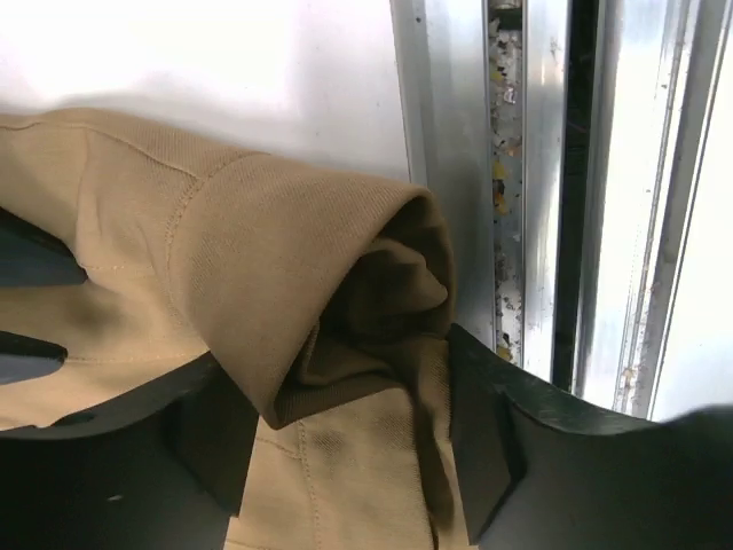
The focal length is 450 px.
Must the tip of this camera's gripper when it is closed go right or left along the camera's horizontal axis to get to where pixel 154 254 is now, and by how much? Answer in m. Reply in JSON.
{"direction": "left", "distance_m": 0.053}

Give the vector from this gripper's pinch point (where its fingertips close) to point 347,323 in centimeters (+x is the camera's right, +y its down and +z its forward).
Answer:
(0.0, -0.4, -2.4)

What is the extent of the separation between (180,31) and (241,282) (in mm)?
74

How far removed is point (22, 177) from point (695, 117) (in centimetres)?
19.5

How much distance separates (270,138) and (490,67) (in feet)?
0.21

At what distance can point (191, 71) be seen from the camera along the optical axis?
12.8cm

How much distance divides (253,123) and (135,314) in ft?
0.27

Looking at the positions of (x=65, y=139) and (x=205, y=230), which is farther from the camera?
(x=65, y=139)

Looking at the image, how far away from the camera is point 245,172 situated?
0.12 metres

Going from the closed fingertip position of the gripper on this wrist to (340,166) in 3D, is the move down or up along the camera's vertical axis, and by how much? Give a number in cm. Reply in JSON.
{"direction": "up", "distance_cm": 4.8}

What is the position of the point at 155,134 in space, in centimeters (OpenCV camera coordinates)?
(-6.1, -4.2, 13.0)

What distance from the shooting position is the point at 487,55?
0.355 ft

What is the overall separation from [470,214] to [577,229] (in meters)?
0.03

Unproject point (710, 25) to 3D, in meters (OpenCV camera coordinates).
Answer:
(0.070, -0.051, 0.091)

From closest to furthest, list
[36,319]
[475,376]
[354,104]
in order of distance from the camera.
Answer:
[475,376]
[354,104]
[36,319]

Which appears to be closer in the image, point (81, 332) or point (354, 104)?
point (354, 104)

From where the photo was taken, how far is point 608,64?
0.10m

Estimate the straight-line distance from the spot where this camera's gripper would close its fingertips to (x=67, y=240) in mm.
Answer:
106

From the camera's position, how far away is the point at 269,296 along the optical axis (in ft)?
0.33

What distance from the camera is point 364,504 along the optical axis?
5.44 inches

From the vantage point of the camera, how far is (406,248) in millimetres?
114

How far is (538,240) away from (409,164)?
0.04 meters

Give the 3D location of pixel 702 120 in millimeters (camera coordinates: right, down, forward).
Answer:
(75, -35, 99)

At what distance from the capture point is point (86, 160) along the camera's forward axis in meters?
0.14

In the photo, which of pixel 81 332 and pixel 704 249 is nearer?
pixel 704 249

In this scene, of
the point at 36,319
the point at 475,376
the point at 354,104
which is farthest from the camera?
the point at 36,319

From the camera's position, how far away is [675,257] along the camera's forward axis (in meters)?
0.11
